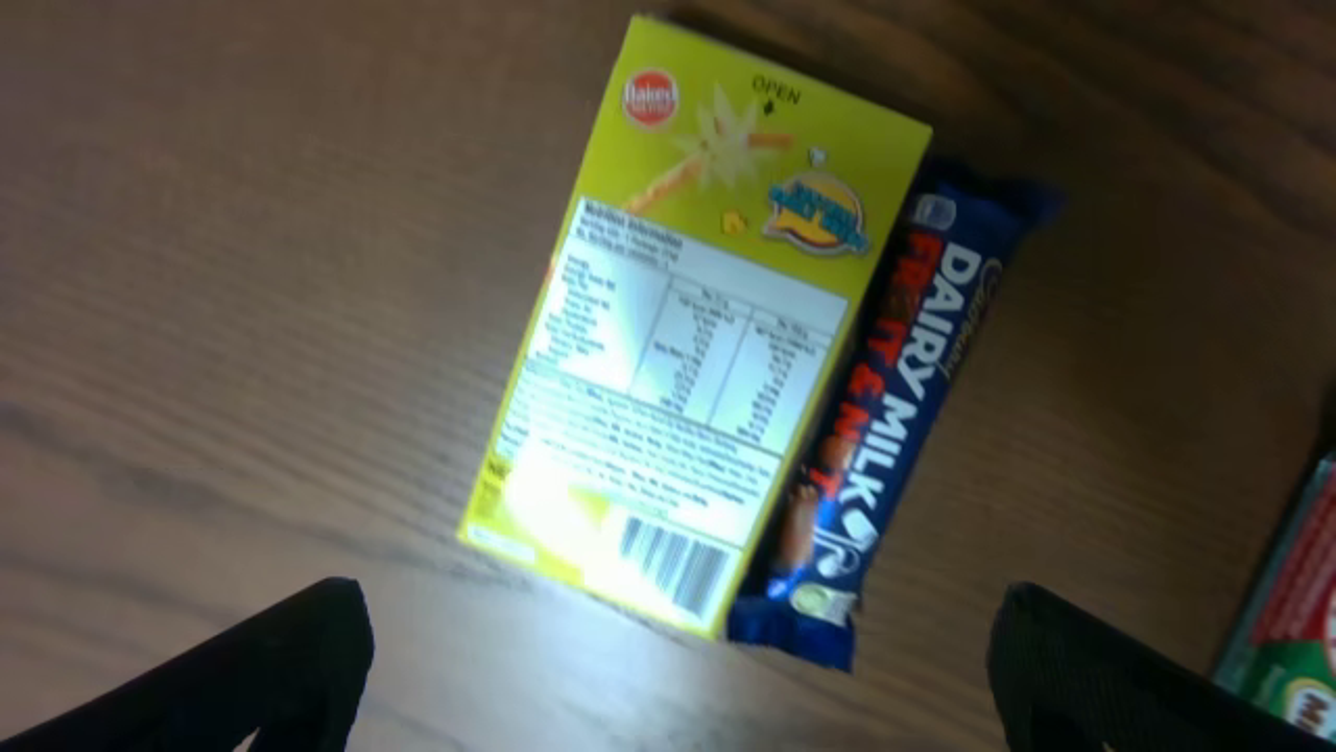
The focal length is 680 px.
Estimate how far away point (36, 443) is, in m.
0.229
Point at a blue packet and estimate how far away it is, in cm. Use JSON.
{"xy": [971, 216], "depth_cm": 17.5}
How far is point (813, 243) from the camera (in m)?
0.173
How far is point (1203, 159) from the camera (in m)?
0.183
